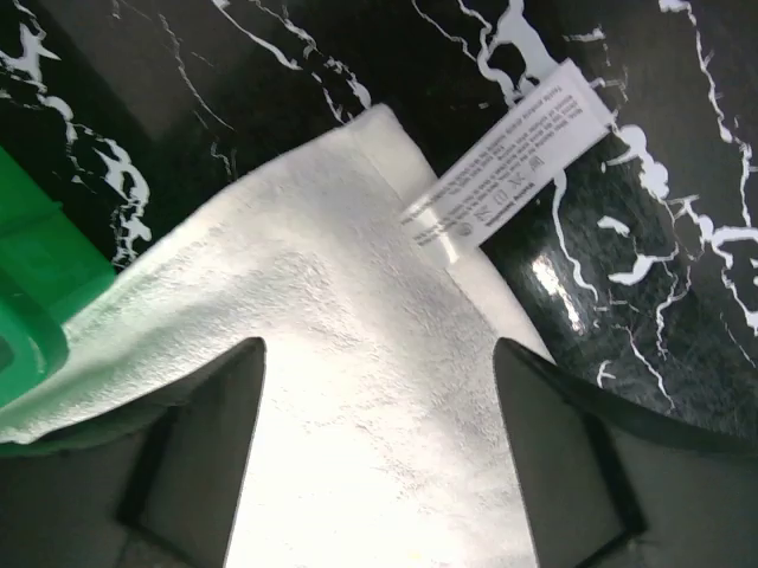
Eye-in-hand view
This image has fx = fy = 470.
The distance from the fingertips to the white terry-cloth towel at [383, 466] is 111 mm.
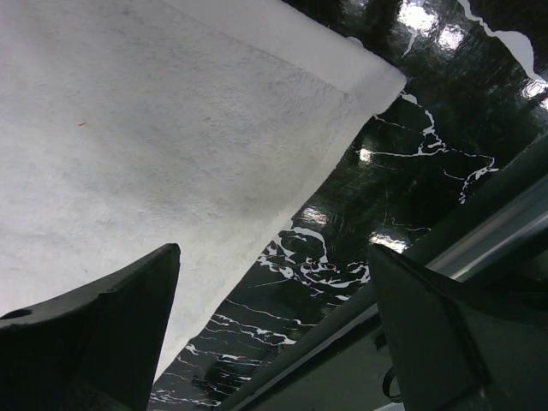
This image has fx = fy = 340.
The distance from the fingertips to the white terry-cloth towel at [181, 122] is 71 mm.
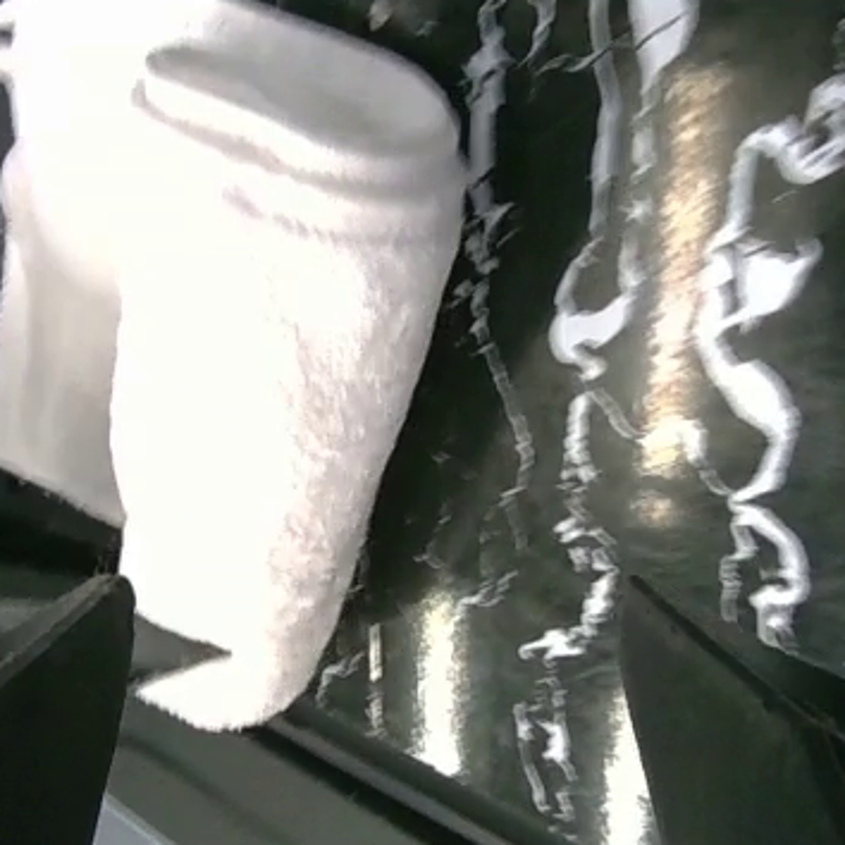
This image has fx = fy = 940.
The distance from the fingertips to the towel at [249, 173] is 106 mm.
